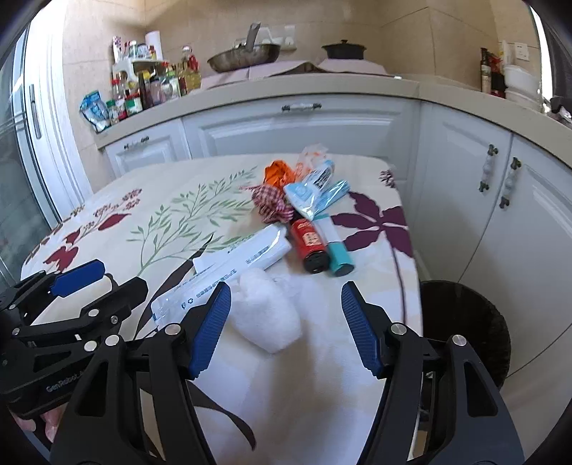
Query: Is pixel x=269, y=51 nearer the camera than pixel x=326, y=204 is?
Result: no
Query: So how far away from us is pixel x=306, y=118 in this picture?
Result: Looking through the camera, pixel x=306, y=118 is about 61 cm away.
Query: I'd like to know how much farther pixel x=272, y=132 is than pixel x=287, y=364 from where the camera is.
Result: Seen from the camera, pixel x=272, y=132 lies further off than pixel x=287, y=364 by about 52 cm.
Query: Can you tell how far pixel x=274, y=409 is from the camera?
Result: Seen from the camera, pixel x=274, y=409 lies at a depth of 10 cm.
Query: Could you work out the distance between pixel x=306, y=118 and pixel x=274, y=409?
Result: The real-world distance between pixel x=306, y=118 and pixel x=274, y=409 is approximately 69 cm.
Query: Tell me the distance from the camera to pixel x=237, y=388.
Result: The picture puts pixel x=237, y=388 at a depth of 11 cm.
